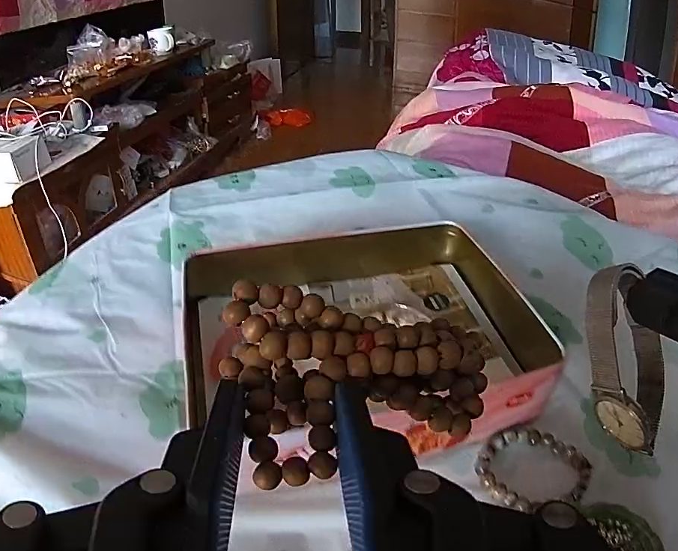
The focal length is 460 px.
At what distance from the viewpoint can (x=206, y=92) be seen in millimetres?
1702

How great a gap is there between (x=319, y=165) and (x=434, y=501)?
1.452ft

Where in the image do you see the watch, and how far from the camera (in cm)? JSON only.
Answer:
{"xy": [622, 418], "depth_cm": 14.4}

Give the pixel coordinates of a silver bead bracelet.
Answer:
(532, 467)

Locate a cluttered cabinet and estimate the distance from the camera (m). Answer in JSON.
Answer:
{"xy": [101, 134], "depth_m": 1.152}

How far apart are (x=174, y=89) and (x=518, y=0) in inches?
88.33

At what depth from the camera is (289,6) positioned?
302.9 cm

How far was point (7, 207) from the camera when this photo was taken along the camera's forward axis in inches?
36.16

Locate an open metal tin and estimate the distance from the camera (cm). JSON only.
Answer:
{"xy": [326, 246], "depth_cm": 31.6}

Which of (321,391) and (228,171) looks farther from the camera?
(228,171)

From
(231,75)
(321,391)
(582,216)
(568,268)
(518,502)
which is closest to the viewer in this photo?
(321,391)

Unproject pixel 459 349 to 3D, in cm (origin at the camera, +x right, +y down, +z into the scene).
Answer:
(3.5, 2.1, 12.8)

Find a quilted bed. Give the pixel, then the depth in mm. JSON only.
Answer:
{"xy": [655, 149], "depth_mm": 662}

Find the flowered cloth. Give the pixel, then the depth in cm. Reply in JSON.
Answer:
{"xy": [71, 358], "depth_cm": 25.5}

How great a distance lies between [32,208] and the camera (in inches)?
38.42

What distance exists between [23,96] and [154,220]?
3.766ft

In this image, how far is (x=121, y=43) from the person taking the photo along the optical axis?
4.179 feet

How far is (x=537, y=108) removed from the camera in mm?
830

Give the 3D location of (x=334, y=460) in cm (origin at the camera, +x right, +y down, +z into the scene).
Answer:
(0.0, 4.9, 11.6)

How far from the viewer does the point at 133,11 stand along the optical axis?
1.487 meters

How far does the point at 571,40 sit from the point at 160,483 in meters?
3.273

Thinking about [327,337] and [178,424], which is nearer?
[327,337]

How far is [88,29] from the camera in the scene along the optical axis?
48.73 inches
